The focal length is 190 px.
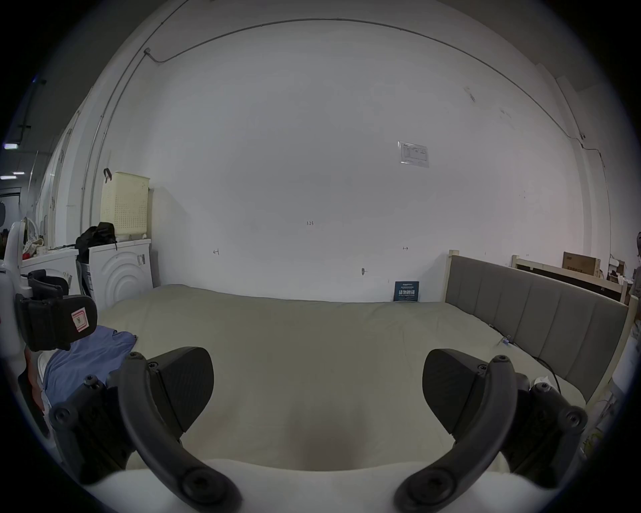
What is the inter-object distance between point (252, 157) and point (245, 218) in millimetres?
409

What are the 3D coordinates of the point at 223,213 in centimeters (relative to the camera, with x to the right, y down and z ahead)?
(-64.0, -28.4, 112.8)

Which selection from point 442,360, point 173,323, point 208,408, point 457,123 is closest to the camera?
point 442,360

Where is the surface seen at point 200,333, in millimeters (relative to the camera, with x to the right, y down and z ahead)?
(-473, 302, 617)

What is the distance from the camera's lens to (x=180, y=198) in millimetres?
1122

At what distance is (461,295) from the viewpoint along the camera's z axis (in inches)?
34.43

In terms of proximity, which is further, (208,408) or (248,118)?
(248,118)

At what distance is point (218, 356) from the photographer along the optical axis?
506mm

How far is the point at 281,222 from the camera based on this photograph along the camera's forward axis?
1.13 metres

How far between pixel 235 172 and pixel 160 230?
0.80 meters

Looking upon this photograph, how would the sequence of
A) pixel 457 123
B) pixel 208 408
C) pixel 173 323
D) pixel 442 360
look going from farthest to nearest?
pixel 457 123
pixel 173 323
pixel 208 408
pixel 442 360

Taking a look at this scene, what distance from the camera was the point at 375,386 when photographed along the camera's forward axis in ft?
1.39

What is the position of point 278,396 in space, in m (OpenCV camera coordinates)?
(-0.105, 0.347, 0.384)

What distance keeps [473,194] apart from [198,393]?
163.1 cm

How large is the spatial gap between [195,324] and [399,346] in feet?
2.74

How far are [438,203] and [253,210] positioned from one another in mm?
1204

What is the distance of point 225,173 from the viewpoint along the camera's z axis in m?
1.09

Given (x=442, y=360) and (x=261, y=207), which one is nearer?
(x=442, y=360)

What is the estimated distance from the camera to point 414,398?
36.1 cm

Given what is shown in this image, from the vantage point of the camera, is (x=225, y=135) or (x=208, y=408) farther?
(x=225, y=135)

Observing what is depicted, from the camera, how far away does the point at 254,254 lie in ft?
3.79

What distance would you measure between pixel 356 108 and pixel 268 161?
694 mm

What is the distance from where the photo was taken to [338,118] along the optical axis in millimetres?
1024
